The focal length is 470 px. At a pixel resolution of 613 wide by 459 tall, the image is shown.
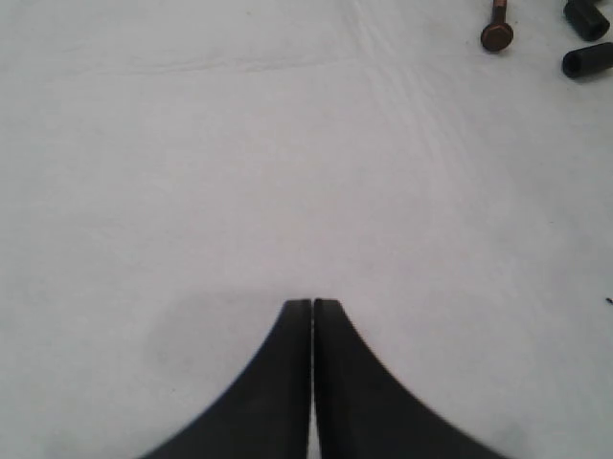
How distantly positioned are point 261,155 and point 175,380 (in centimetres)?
12.7

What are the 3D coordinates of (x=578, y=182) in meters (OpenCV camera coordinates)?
(0.157, -0.016, 0.276)

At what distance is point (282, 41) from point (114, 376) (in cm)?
23.4

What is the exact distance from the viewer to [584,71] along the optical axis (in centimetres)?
32.5

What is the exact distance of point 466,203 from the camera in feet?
0.853

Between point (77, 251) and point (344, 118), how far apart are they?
0.165m

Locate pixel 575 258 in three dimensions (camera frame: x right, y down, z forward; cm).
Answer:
(13.8, 2.5, 24.5)

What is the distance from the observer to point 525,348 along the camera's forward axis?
215 mm

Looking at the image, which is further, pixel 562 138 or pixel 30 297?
pixel 562 138

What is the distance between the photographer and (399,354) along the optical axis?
0.209 metres

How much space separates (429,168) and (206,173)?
126 mm

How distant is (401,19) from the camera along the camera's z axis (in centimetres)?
35.4

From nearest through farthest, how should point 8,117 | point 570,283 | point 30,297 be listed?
point 30,297
point 570,283
point 8,117

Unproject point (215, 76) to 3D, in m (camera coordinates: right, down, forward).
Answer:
(-0.058, -0.084, 0.300)

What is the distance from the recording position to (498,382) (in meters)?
0.206

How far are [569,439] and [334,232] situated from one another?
0.133 m

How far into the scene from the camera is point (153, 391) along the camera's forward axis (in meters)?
0.191

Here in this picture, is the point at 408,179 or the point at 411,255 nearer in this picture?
the point at 411,255

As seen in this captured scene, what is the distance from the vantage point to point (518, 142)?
11.44 inches

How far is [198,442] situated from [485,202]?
0.232 meters

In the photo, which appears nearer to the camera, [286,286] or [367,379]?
[367,379]

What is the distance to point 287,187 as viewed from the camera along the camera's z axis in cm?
25.5

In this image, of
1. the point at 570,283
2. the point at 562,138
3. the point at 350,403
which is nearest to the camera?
the point at 350,403
